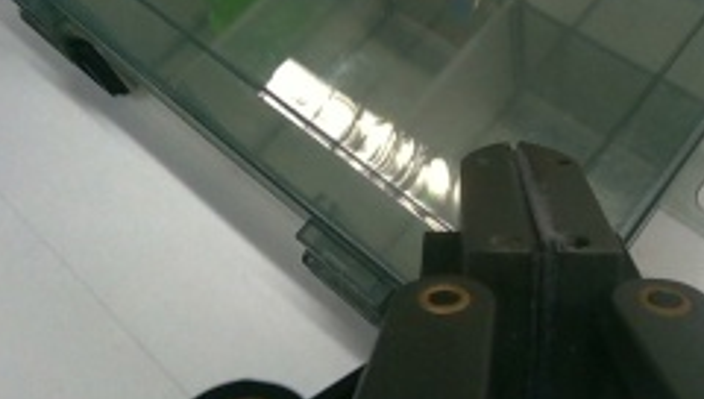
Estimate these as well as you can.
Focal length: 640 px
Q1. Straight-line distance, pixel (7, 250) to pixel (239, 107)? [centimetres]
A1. 10.0 centimetres

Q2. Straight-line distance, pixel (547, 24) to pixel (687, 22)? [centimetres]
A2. 6.3 centimetres

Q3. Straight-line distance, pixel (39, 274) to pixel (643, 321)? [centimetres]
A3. 17.3 centimetres

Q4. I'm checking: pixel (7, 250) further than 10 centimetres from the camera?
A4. yes

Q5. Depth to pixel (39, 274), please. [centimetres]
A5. 19.3 centimetres

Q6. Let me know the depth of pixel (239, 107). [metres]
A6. 0.137 metres

